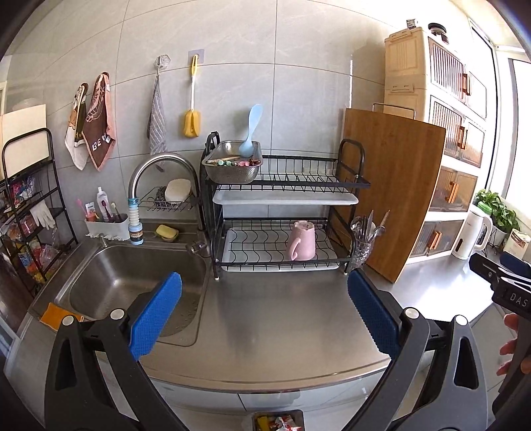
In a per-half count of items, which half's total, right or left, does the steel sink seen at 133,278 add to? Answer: Left
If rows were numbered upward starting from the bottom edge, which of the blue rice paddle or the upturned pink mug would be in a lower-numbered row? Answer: The upturned pink mug
